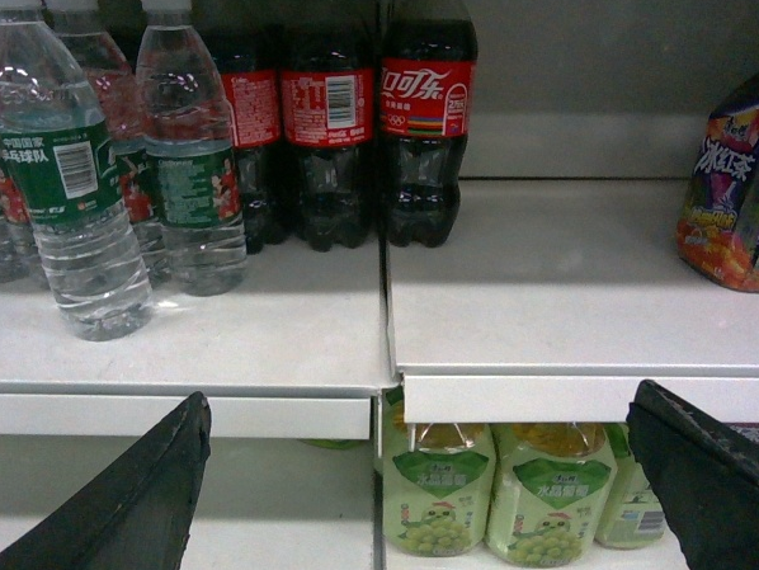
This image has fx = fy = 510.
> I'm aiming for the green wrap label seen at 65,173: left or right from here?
left
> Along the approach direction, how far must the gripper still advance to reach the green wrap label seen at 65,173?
21 cm
